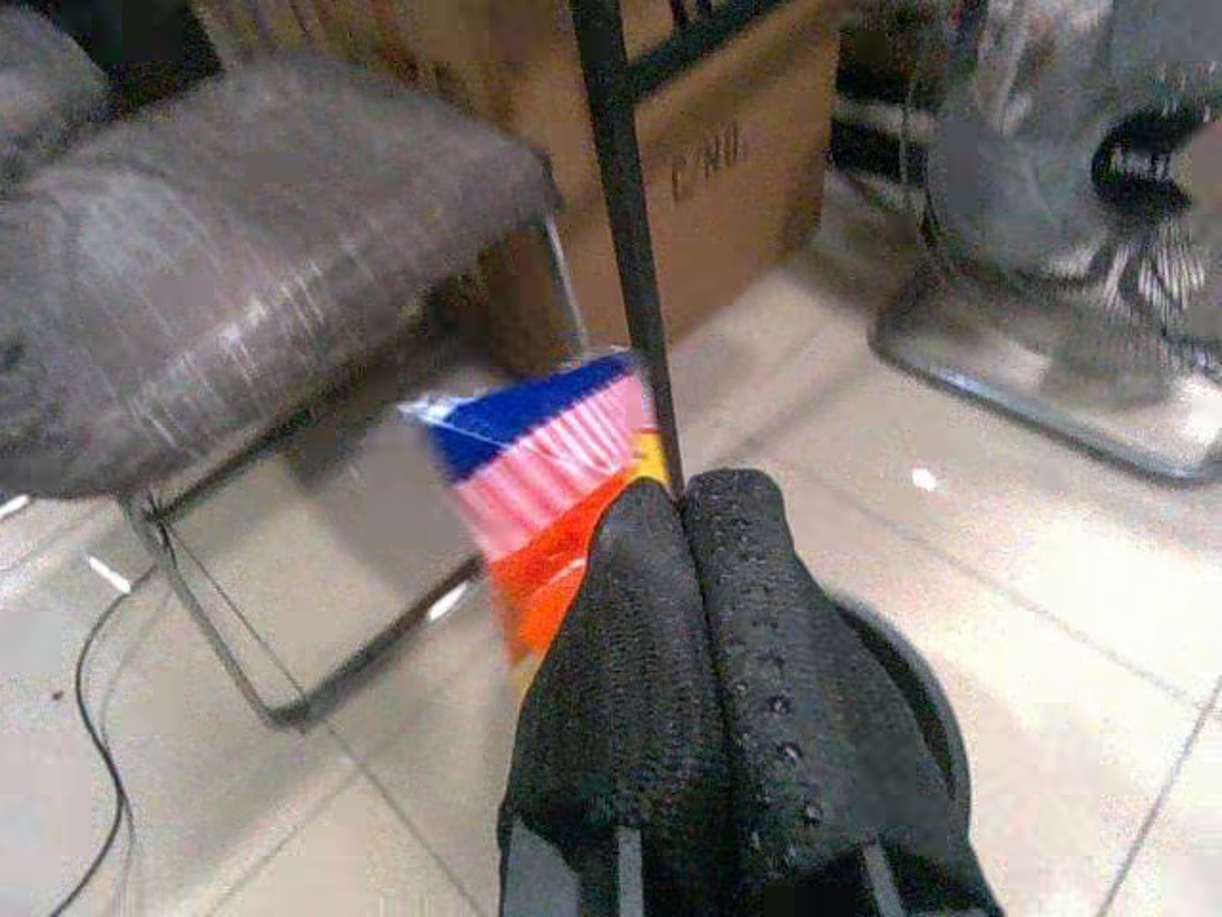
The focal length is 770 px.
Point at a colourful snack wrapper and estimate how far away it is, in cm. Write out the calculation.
Location: (545, 478)
Endpoints: (471, 532), (661, 451)
Size in the image = sqrt((661 - 471)^2 + (532 - 451)^2) = 207 px
Real size: about 3.4 cm
Distance = focal length * real size / size in the image = 770 * 3.4 / 207 = 12.6 cm
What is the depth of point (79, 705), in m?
0.856
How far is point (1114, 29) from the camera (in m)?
0.686
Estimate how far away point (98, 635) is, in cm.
90.7
